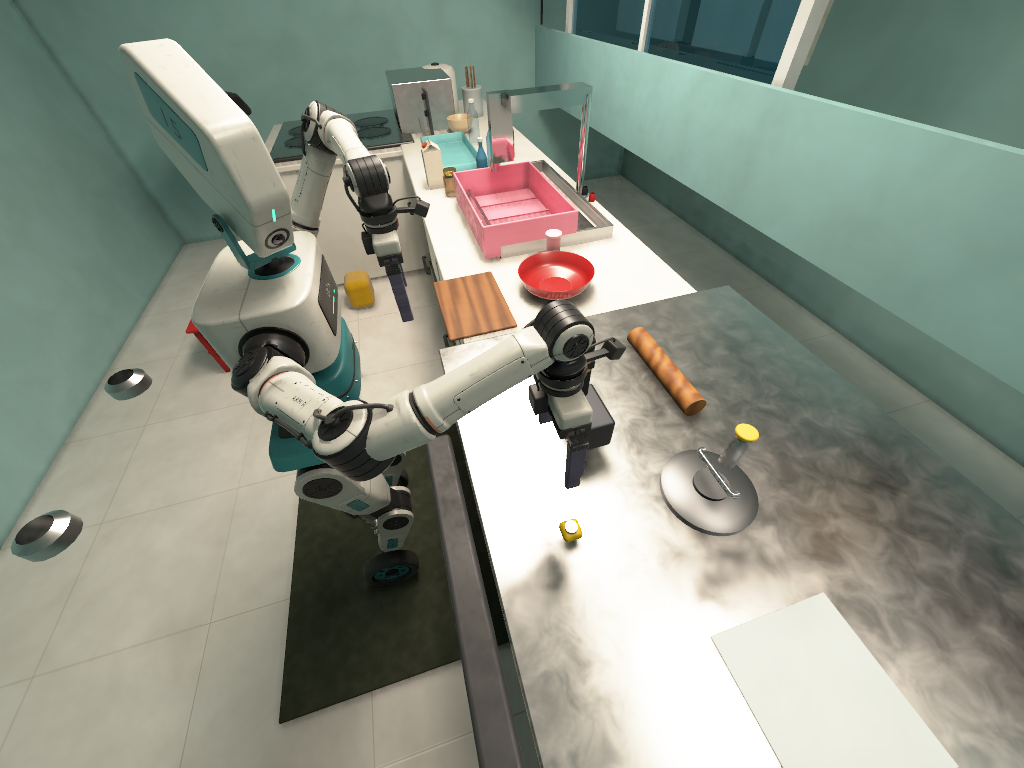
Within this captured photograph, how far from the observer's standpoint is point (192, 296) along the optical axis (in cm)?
308.9

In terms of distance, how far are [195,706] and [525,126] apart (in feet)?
15.137

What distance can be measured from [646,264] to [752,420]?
760 millimetres

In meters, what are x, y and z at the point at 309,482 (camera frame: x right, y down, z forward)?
(-0.529, 0.257, 1.008)

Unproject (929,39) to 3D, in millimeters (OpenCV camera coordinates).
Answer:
(1919, -1583, 1774)

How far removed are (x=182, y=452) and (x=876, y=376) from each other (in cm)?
388.5

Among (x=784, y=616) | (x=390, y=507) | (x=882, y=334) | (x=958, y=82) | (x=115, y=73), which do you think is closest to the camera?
(x=784, y=616)

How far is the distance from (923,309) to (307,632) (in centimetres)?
230.5

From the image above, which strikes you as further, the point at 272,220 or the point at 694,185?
the point at 694,185

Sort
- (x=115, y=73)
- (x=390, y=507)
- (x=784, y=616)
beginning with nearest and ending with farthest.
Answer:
(x=784, y=616) < (x=390, y=507) < (x=115, y=73)

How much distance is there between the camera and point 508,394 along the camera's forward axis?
0.996 m

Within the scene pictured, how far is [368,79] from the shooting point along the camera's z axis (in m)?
3.254

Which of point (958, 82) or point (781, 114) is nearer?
point (781, 114)

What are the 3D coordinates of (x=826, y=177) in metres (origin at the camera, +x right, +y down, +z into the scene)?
(1.051, -0.690, 1.290)

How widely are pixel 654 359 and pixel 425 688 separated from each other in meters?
1.350

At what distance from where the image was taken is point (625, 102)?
2.239 meters

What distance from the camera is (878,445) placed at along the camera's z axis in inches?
33.48

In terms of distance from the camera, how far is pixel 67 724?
131.4 cm

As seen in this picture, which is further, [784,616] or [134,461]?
[134,461]

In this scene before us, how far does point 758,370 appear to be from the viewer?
1.017 metres

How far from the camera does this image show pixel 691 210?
3.499 metres

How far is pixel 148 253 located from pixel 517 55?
356.7 cm

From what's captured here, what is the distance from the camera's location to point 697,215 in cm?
344.2
